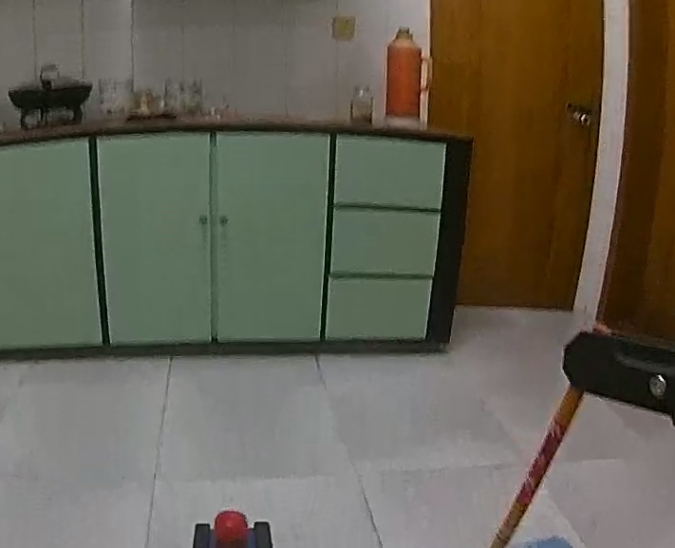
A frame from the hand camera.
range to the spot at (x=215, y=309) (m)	1.86
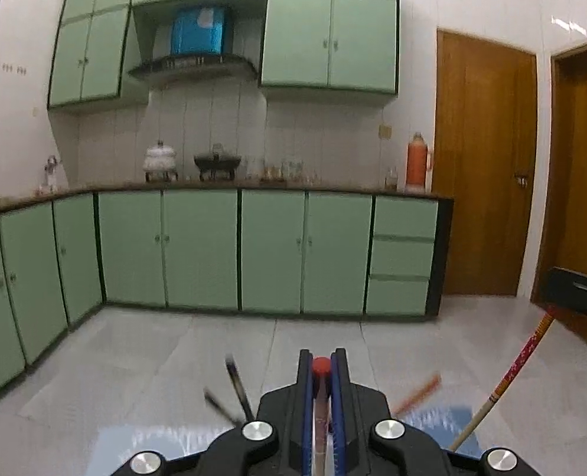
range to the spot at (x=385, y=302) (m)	2.03
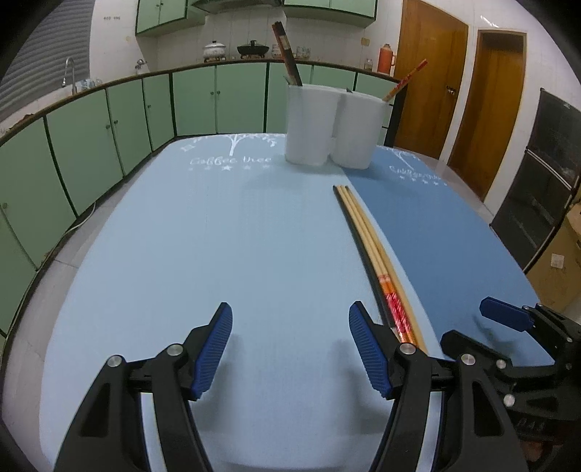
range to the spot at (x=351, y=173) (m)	0.32
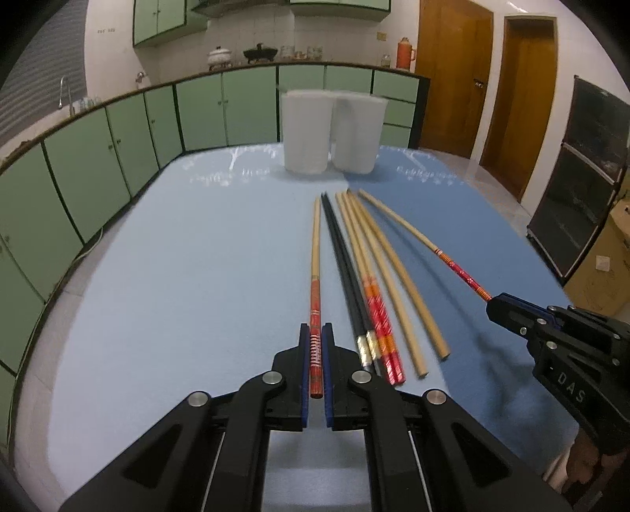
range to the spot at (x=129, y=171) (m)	1.16
